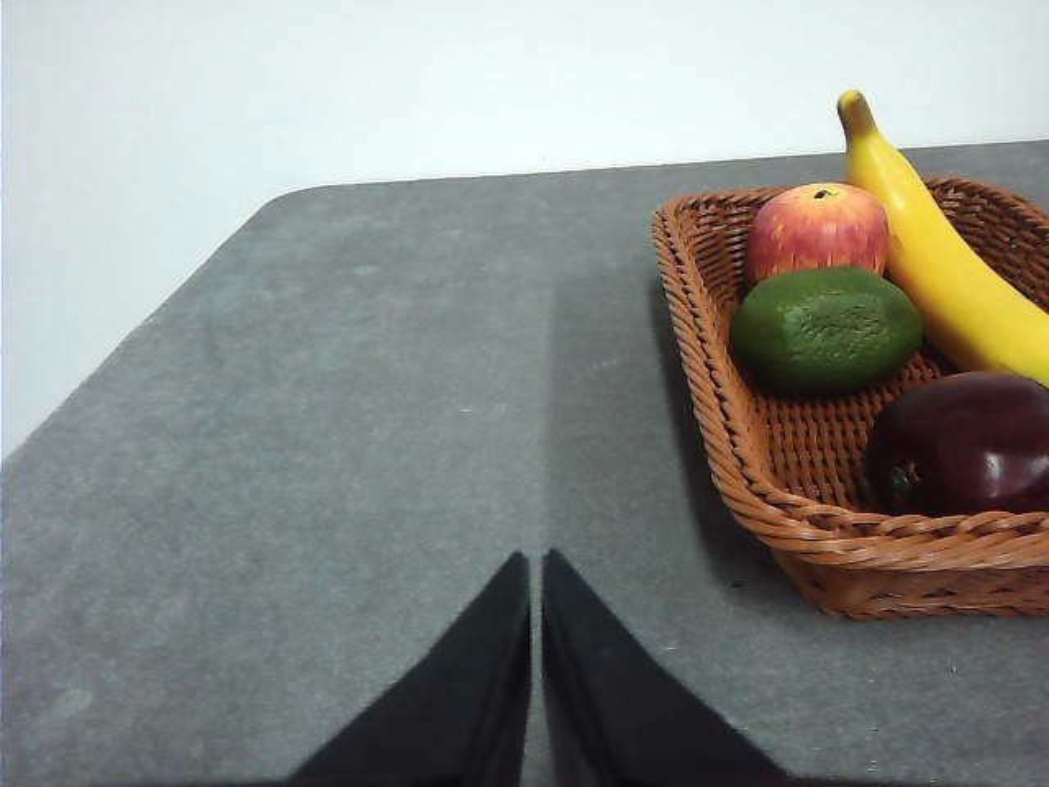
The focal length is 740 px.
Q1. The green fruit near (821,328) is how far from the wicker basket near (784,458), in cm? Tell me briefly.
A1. Estimated: 5.7 cm.

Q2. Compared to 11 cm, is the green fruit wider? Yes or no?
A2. No

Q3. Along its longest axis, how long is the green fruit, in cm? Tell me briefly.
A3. Around 8.1 cm, longest side.

